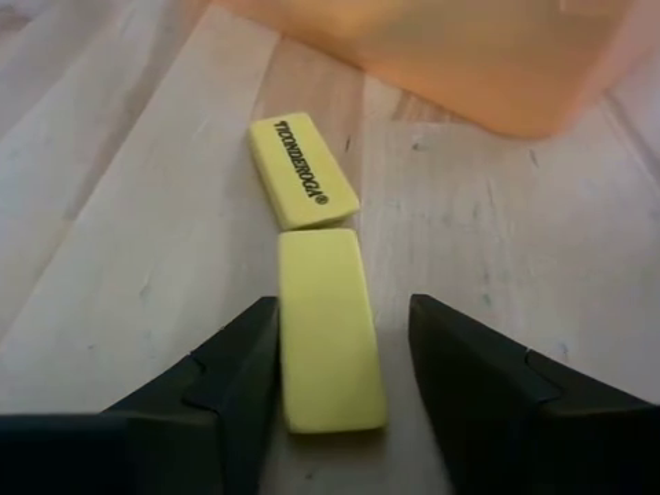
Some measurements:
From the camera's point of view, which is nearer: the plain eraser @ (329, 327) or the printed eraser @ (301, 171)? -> plain eraser
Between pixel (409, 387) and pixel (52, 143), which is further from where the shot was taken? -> pixel (52, 143)
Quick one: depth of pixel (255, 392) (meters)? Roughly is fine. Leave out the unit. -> 0.08
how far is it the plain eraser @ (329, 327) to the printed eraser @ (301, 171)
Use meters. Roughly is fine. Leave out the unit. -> 0.05
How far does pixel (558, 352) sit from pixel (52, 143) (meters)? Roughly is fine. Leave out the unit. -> 0.18
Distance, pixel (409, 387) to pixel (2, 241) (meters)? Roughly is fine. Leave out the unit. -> 0.12
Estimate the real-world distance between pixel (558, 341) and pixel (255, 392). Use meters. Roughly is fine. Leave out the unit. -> 0.08
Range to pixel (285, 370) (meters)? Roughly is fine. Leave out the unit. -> 0.09
